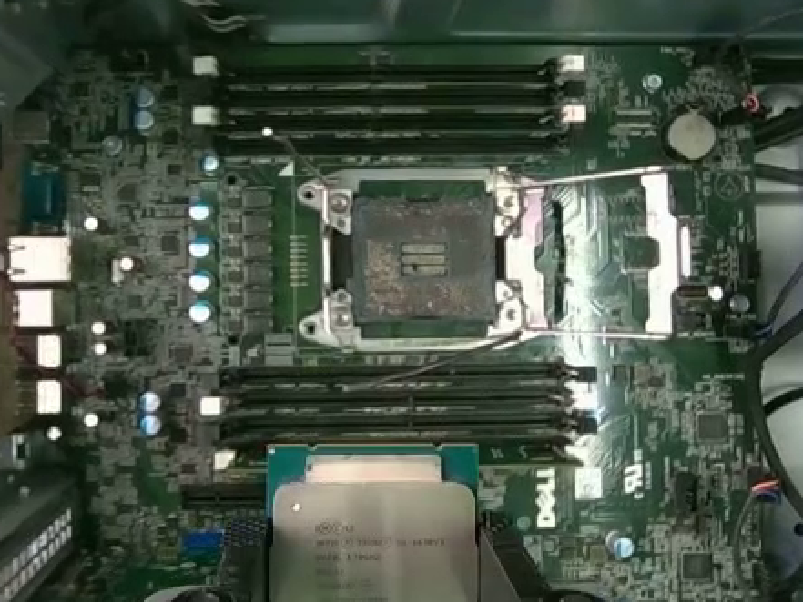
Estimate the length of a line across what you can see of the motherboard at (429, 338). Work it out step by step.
Actual span ≈ 28.4 cm
Edge pixels: (59, 338), (749, 338)
Span in pixels = 749 - 59 = 690 px
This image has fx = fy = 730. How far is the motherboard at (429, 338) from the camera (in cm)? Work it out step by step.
Depth = focal length × actual span / span in pixels = 730 × 28.4 / 690 = 30.0 cm
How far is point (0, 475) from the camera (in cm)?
26.5
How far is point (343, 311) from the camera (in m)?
0.297
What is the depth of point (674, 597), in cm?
29.9
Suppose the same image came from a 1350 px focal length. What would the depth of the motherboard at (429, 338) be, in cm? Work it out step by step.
Depth = focal length × actual span / span in pixels = 1350 × 28.4 / 690 = 55.6 cm
